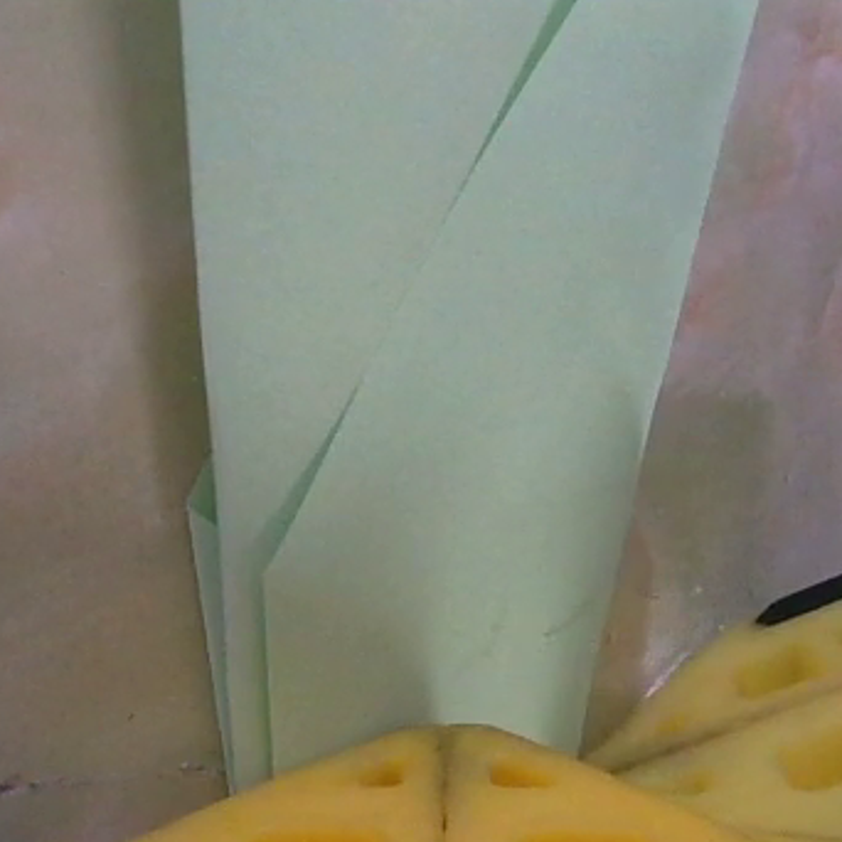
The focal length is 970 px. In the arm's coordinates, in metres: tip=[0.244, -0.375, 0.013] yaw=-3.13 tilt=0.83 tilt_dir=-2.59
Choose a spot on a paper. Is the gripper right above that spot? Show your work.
Paper: at (464, 52)
Spot straight below the gripper: (442, 716)
Offset right in the image ≈ 0.000 m
Offset up in the image ≈ 0.063 m
Image right, in the arm's axes = (cos(yaw), sin(yaw)) = (cos(-3.13), sin(-3.13)) = (-1.000, -0.012)
Image up, in the arm's axes = (-sin(yaw), cos(yaw)) = (0.012, -1.000)
Move = offset right × image right + offset up × image up = 0.000 × (-1.000, -0.012) + 0.063 × (0.012, -1.000) = (0.001, -0.063) m
Target = tip + move = (0.244, -0.375) + (0.001, -0.063) = (0.245, -0.438) m
Distance to move = √(0.001² + (-0.063)²) = 0.063 m
Lined up (within 0.02 m)? 0.063 ≥ 0.02, so no
